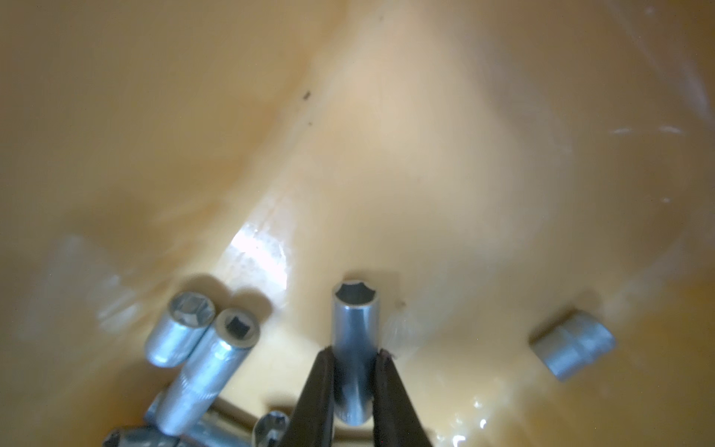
**narrower than 1 in, the socket @ x=354, y=329? Return a boolean.**
True

**how long is the socket @ x=354, y=329 actually, not in the image
Tell me briefly.**
Maybe 1.9 in.

